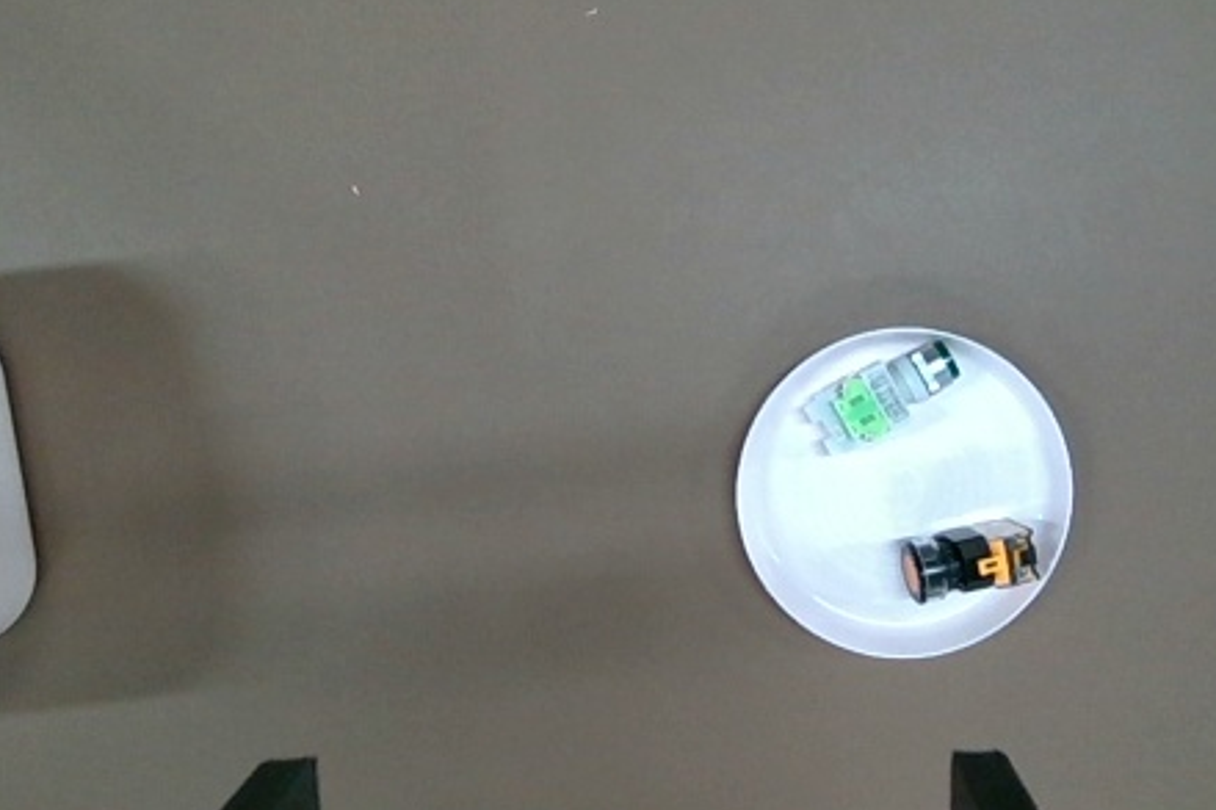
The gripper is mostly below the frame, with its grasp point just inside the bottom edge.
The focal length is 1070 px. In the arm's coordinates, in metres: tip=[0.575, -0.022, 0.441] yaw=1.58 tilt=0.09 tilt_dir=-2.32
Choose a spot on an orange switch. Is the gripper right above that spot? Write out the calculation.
Orange switch: at (971, 562)
Going straight down, the gripper lands at: (729, 445)
Gap right in the picture ≈ 0.130 m
Gap up in the picture ≈ -0.061 m
Picture right, in the arm's axes = (cos(yaw), sin(yaw)) = (cos(1.58), sin(1.58)) = (-0.009, 1.000)
Picture up, in the arm's axes = (-sin(yaw), cos(yaw)) = (-1.000, -0.009)
Move = gap right * picture right + gap up * picture up = 0.130 * (-0.009, 1.000) + (-0.061) * (-1.000, -0.009) = (0.060, 0.131) m
Goal = tip + move = (0.575, -0.022) + (0.060, 0.131) = (0.635, 0.109) m
Distance to move = sqrt(0.060^2 + 0.131^2) = 0.144 m
Lined up (within 0.02 m)? 0.144 >= 0.02, so no
